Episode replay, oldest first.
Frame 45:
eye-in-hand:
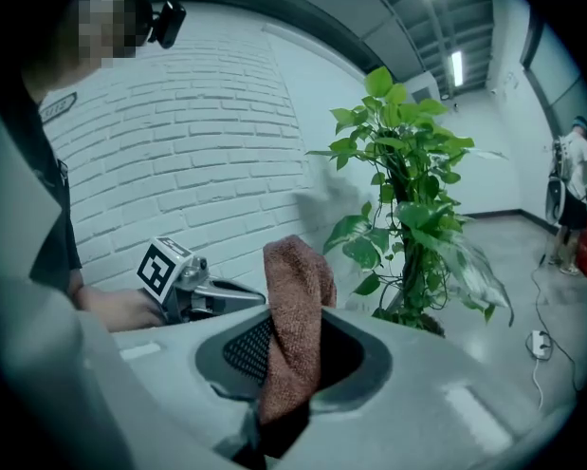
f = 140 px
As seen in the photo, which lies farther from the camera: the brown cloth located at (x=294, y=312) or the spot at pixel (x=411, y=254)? the spot at pixel (x=411, y=254)
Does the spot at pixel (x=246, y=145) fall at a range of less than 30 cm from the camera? no
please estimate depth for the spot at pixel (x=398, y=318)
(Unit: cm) 42.4 cm
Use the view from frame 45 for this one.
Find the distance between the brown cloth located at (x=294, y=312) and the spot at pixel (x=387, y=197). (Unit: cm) 76.6 cm
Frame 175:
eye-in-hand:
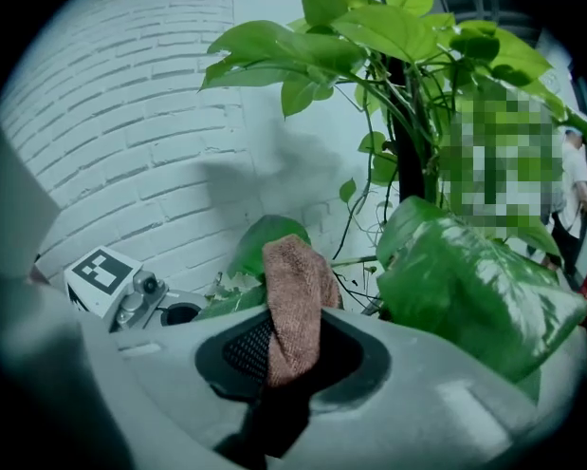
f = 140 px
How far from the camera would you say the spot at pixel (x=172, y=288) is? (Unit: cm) 29.5 cm
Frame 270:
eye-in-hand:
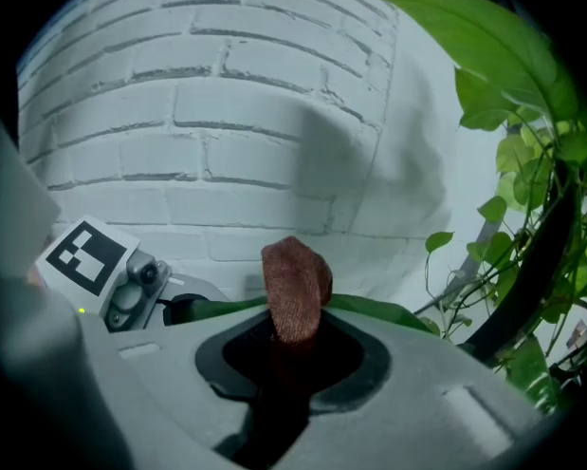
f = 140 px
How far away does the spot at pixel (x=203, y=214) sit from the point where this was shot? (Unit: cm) 17.7 cm
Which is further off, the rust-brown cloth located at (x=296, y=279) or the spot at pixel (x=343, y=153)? the spot at pixel (x=343, y=153)
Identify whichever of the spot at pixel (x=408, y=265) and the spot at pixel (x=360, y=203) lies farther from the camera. the spot at pixel (x=408, y=265)
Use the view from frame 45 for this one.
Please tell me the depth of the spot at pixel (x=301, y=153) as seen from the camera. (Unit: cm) 61.7 cm
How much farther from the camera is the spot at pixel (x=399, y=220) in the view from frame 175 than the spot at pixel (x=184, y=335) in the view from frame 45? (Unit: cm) 8.9 cm
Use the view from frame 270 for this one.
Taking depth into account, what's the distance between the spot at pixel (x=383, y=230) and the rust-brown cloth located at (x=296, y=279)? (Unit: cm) 29.0 cm
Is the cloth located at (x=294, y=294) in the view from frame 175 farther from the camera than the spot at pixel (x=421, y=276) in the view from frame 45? no
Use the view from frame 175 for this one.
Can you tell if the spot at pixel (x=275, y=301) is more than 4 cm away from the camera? yes
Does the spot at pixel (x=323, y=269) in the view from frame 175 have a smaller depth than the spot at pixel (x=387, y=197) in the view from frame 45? yes
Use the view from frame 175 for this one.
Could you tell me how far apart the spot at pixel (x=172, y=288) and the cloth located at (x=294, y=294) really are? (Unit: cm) 39.3 cm
